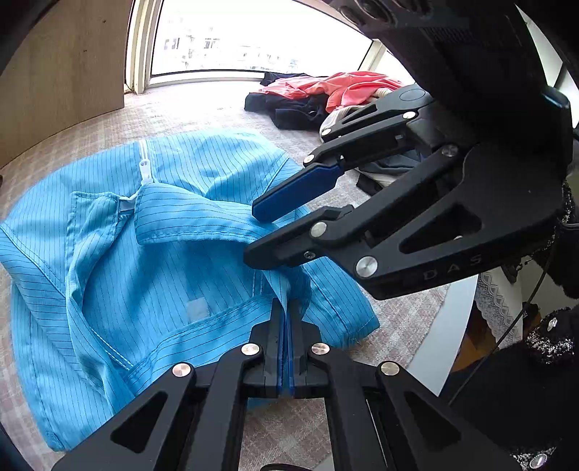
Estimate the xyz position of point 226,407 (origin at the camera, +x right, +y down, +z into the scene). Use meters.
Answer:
(-0.017, 0.046, 0.049)

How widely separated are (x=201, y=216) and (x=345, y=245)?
0.266 ft

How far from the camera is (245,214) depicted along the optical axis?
130 millimetres

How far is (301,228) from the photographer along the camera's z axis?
0.09 m

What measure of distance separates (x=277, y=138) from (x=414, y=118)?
0.967 feet

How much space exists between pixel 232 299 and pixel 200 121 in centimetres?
31.8

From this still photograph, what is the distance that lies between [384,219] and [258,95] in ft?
1.46

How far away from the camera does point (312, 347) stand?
0.08 meters

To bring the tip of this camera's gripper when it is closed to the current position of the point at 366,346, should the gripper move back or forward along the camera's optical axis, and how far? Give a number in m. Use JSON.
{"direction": "forward", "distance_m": 0.052}

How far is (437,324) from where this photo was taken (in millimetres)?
224

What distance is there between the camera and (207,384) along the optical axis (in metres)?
0.06

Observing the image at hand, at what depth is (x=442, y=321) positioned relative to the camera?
9.01 inches

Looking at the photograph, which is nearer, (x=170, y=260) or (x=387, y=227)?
(x=387, y=227)

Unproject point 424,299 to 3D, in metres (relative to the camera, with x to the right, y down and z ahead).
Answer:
(0.177, 0.070, 0.240)

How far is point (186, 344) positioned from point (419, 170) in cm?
14.4

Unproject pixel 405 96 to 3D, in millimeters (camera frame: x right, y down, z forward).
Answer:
(67, -84, 91)

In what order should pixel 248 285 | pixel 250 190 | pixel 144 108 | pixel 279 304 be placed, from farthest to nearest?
pixel 144 108 → pixel 250 190 → pixel 248 285 → pixel 279 304

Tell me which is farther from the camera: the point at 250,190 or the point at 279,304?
the point at 250,190

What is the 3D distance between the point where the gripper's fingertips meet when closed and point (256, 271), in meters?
0.03

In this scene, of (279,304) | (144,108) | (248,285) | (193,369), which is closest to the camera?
(193,369)

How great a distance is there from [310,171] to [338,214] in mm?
37

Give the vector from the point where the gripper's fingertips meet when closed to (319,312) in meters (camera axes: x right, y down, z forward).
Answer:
(0.025, 0.016, 0.029)

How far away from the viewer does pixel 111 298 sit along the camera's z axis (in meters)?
0.11

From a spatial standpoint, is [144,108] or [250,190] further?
[144,108]

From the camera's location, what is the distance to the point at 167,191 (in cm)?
12.4

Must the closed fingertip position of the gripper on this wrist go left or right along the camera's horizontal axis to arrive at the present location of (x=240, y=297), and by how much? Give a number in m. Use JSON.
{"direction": "left", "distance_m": 0.030}

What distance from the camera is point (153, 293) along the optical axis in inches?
4.99
